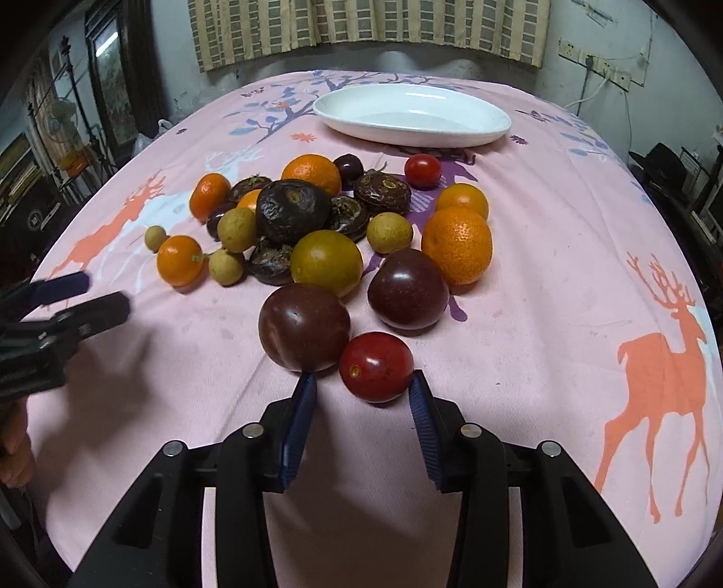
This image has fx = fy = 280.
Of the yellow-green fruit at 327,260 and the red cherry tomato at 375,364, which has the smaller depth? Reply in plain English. In the comparison between the yellow-green fruit at 327,260 and the red cherry tomato at 375,364, the closer to the camera is the red cherry tomato.
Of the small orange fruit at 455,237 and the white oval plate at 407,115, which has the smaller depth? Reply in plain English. In the comparison between the small orange fruit at 455,237 and the white oval plate at 407,115, the closer to the camera is the small orange fruit.
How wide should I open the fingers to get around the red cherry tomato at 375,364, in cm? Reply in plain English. From the image, the width of the red cherry tomato at 375,364 is estimated at 3.0 cm.
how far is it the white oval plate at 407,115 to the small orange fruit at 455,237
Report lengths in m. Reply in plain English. A straight line from the white oval plate at 407,115 to the small orange fruit at 455,237 would be 0.296 m long.
